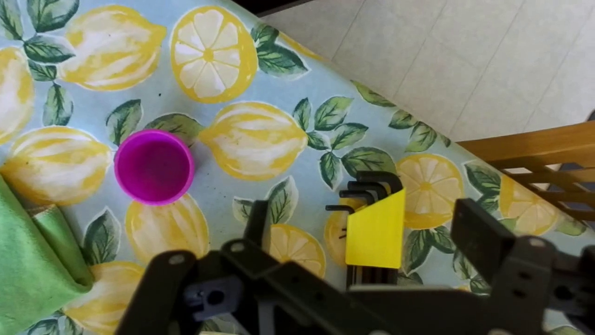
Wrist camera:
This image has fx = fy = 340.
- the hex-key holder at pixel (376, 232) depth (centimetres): 30.9
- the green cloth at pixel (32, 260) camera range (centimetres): 27.4
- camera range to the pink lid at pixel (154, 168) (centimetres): 28.2
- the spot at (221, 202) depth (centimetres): 30.7
